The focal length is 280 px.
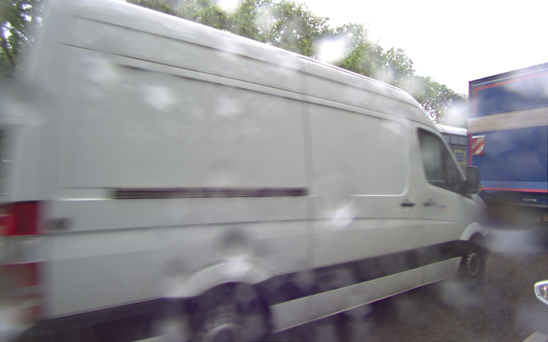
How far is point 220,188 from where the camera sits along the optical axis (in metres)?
1.91

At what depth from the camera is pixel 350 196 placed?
101 inches

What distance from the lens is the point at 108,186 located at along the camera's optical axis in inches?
62.2

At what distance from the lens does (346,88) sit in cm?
271

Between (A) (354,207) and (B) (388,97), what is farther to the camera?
(B) (388,97)

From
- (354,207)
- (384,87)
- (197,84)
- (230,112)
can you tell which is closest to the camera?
(197,84)

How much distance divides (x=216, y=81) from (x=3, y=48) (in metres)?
1.10

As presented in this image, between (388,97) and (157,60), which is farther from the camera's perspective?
(388,97)

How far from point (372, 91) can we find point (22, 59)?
2.73m

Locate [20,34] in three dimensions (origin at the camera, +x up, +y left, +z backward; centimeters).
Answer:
(66, 128, -140)

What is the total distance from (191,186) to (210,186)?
5.5 inches

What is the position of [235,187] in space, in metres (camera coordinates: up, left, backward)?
(-0.10, 0.28, -1.92)

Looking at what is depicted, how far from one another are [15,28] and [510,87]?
8221mm

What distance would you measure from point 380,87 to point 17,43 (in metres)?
2.89

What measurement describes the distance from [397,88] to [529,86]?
5.41m

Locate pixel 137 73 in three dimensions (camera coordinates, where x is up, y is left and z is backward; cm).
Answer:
(58, 84, -171)

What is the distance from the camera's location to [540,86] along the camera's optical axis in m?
6.06

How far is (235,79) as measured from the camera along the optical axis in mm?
2044

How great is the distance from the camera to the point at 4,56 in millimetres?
1348

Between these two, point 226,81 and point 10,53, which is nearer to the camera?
point 10,53

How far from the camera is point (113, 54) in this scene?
5.29 feet

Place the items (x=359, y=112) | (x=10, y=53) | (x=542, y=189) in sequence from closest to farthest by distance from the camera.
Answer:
(x=10, y=53)
(x=359, y=112)
(x=542, y=189)

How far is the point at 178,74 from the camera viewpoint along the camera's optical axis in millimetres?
1839
